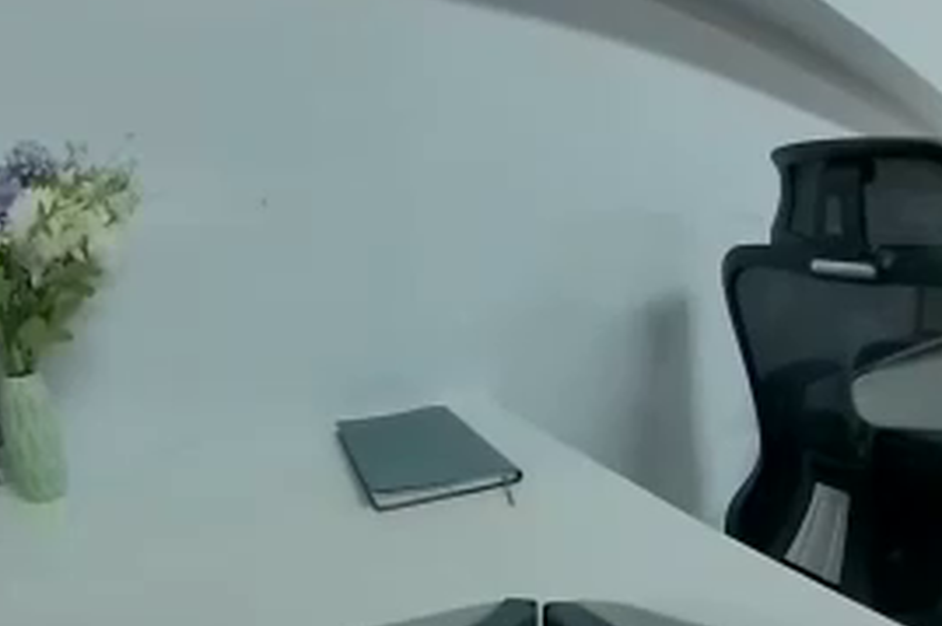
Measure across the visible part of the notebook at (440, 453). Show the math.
Real size ≈ 15.0 cm
Opposite edges: (351, 465), (490, 447)
Apparent size = √((490 - 351)² + (465 - 447)²) = 140 px
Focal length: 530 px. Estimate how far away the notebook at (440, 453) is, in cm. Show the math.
Depth = focal length × real size / apparent size = 530 × 15.0 / 140 = 56.8 cm
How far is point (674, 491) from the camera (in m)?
1.04
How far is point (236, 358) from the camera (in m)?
0.57
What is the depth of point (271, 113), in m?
0.55
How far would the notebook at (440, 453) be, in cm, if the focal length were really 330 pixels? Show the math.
Depth = focal length × real size / apparent size = 330 × 15.0 / 140 = 35.4 cm
